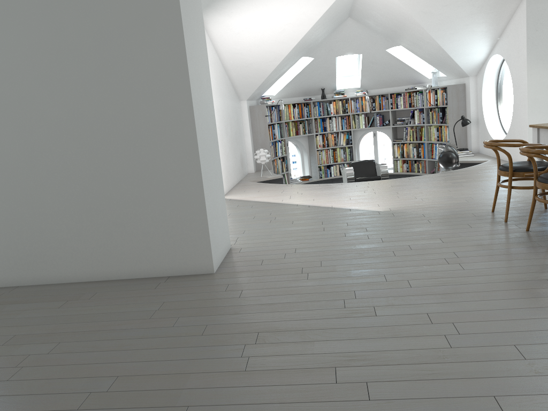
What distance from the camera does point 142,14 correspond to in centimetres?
345

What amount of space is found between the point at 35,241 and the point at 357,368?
288 centimetres

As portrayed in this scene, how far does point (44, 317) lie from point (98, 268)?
682 mm

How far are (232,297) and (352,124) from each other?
29.9 feet

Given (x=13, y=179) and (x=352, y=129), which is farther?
(x=352, y=129)

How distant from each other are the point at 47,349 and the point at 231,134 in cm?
598

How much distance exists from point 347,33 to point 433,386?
8.75m

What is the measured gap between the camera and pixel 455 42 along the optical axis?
7.81 metres

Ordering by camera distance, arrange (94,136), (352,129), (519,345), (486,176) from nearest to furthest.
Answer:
(519,345), (94,136), (486,176), (352,129)

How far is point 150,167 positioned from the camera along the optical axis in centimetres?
364

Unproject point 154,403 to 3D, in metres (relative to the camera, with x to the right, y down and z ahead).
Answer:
(-0.52, 0.93, 2.09)

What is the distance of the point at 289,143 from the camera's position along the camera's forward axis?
31886 mm

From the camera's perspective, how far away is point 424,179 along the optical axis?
23.0ft

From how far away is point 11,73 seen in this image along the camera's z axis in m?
3.62

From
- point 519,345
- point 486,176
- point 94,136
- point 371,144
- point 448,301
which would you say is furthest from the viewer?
point 371,144

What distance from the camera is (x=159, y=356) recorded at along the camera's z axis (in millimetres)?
2501

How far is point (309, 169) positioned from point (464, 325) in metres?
9.35

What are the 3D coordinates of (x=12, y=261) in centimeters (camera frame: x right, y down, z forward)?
(-215, 58, 390)

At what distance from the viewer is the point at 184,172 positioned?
11.9 feet

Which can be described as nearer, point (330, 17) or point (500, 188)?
point (500, 188)

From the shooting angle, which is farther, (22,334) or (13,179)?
(13,179)

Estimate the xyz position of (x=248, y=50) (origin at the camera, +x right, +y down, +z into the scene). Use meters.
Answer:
(-0.41, -2.30, 7.71)

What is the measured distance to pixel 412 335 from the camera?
2451 mm
